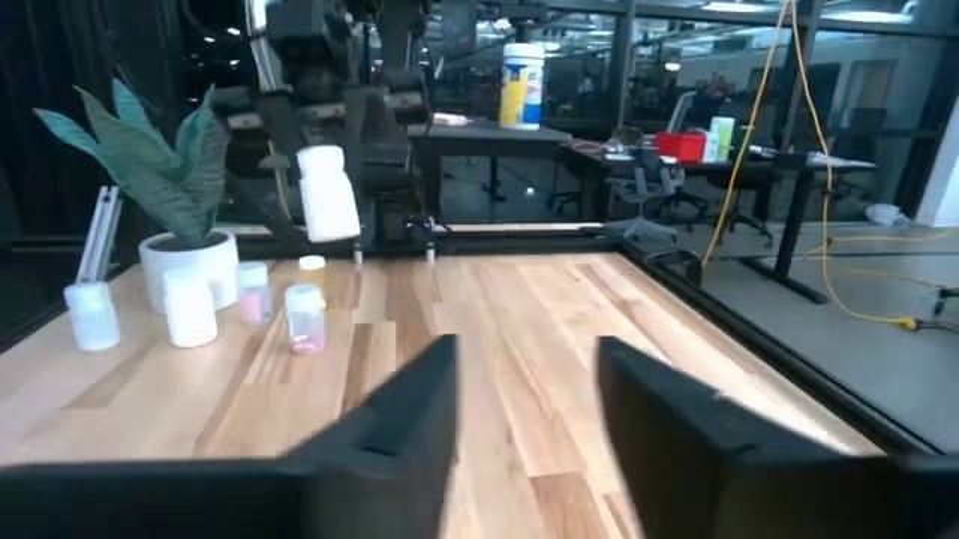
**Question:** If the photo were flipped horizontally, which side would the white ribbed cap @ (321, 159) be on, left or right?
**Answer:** Right

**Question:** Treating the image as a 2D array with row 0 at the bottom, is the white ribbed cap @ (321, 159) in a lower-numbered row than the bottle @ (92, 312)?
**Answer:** No

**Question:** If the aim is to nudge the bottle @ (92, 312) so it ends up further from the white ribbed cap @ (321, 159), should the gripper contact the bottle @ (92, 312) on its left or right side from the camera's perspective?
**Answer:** Right

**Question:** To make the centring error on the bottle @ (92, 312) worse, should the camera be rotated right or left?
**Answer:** Right

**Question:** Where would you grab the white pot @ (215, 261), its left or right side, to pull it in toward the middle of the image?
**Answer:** Right

